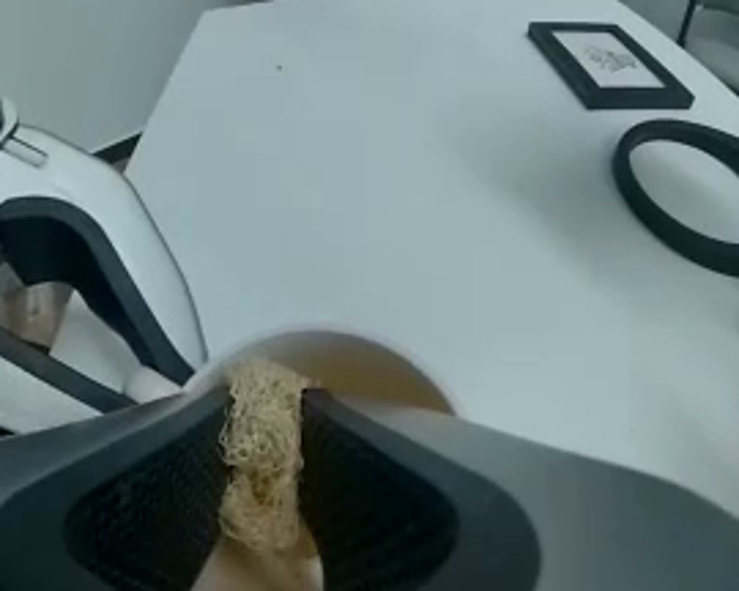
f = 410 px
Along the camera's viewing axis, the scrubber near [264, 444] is 10.8 cm out.
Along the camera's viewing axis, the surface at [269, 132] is 31.0 cm out.
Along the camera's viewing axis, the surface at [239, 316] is 22.4 cm out.
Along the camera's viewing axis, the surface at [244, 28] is 43.0 cm out.
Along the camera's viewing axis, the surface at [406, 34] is 40.4 cm out.
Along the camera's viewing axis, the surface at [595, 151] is 29.5 cm out.
